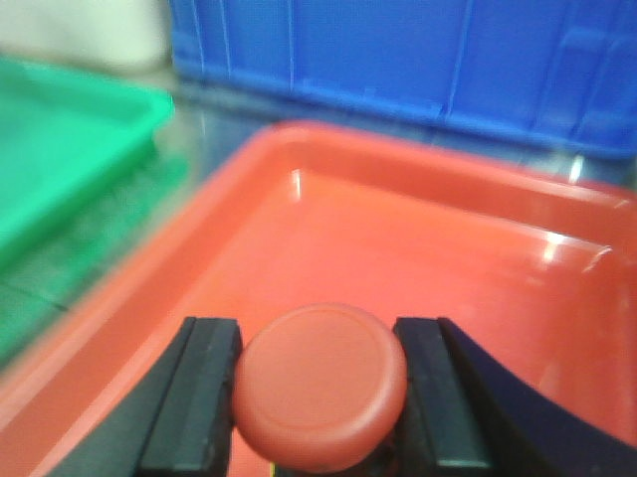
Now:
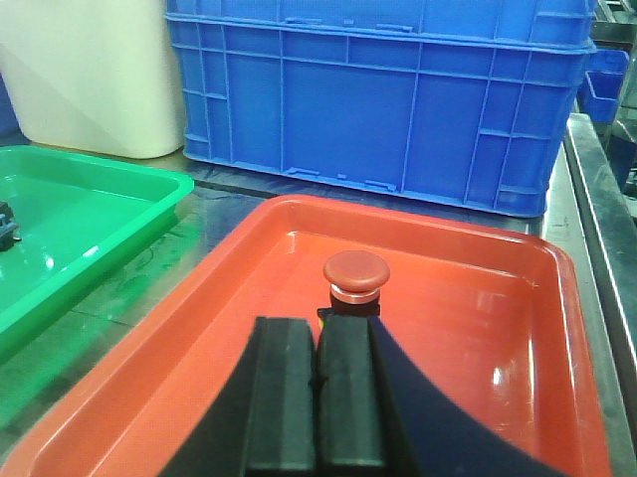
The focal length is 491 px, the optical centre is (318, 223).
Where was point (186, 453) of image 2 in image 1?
on the gripper
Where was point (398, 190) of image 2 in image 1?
[442, 115]
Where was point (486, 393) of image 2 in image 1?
hidden
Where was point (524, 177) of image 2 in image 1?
[620, 100]
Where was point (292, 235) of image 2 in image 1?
[297, 177]
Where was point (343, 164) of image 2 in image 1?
[371, 78]
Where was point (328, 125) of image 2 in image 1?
[352, 24]
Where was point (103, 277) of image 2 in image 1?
[47, 237]
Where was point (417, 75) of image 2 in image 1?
out of view
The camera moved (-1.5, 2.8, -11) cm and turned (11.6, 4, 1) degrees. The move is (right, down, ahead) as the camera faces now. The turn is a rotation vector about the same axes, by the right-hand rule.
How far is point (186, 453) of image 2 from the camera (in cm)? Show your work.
Match in image 1: it moves with the camera, so can't triangulate
Depth by eye ≈ 7.1 cm
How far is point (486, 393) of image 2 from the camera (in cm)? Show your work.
Match in image 1: hidden, so can't triangulate
Depth by eye ≈ 30.2 cm
